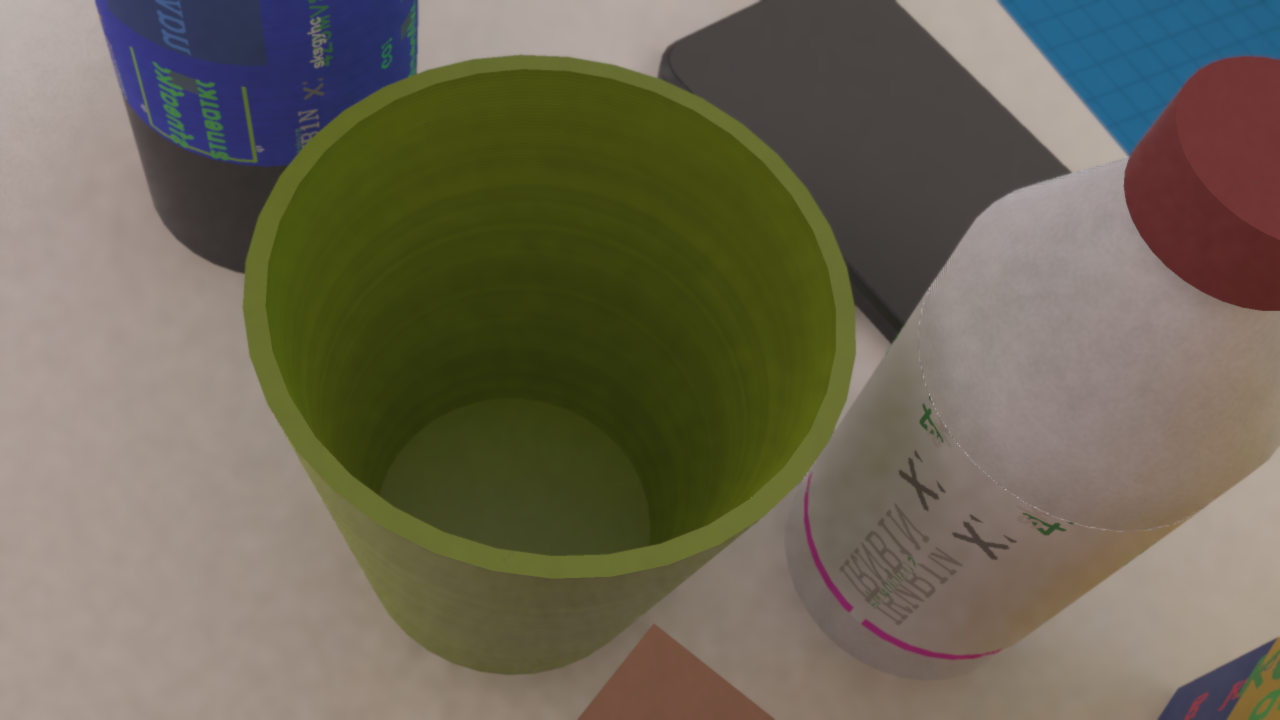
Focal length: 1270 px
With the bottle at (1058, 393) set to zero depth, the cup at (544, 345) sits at 8.3 cm.
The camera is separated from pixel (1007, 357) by 17.8 cm.
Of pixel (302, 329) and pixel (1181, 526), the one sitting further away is pixel (1181, 526).
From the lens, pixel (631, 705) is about 12.6 cm away.
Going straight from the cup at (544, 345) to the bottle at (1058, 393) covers 11.3 cm.
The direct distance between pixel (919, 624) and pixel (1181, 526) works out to 8.8 cm.
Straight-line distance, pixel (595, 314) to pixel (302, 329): 6.7 cm.
